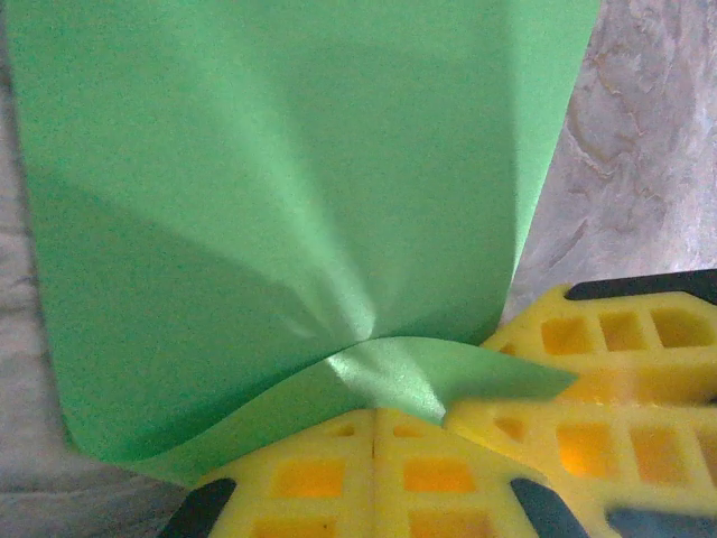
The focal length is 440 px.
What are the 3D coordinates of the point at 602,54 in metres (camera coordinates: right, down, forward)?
(0.062, -0.056, 0.113)

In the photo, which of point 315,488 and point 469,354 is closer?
point 315,488

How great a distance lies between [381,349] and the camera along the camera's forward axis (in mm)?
85

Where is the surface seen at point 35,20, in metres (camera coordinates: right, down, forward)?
(-0.029, -0.022, 0.038)

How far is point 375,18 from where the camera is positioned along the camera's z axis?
0.062 metres

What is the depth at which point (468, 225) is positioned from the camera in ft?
0.308

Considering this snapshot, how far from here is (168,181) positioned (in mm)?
50

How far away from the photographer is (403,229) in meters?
0.080

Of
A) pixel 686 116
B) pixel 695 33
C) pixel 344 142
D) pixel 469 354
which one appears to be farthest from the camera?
pixel 686 116

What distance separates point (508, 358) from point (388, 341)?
0.030 metres

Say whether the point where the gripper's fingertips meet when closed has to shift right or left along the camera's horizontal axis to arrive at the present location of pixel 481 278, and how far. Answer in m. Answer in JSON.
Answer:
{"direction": "right", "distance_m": 0.027}

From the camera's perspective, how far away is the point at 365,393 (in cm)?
8.5

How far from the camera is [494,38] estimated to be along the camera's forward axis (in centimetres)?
8.0

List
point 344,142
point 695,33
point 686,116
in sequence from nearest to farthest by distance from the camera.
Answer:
point 344,142
point 695,33
point 686,116

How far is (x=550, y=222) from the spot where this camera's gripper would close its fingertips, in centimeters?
7.7

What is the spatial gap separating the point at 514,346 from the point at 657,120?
0.116m

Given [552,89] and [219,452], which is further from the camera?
[552,89]

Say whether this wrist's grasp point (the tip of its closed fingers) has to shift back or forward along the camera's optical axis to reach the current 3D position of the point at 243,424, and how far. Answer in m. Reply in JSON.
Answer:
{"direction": "back", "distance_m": 0.026}

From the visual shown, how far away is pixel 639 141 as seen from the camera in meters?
0.152

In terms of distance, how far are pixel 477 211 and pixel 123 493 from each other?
0.080 meters

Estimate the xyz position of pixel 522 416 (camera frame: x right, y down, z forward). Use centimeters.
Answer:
(3.1, 2.9, 8.6)

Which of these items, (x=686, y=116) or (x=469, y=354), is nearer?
(x=469, y=354)

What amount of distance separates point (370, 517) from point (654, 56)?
6.22 inches

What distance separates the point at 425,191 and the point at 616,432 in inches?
2.19

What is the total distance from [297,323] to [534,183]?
7.2cm

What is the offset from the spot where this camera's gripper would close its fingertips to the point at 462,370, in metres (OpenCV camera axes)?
(0.021, -0.012, 0.006)

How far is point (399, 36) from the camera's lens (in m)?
0.066
